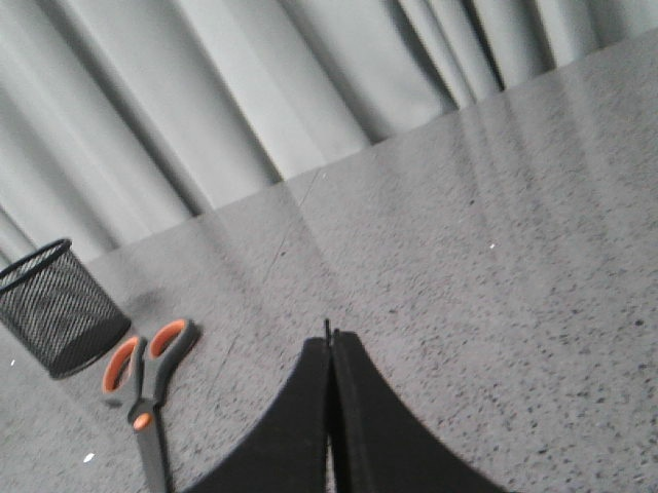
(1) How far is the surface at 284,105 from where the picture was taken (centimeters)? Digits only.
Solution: 63.7
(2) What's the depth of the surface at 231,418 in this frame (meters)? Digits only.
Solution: 0.284
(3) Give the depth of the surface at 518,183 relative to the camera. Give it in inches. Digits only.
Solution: 14.4
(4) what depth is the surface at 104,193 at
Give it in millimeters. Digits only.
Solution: 779
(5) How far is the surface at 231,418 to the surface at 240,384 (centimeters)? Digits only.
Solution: 2.8
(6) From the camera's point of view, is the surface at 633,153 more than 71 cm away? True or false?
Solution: False.
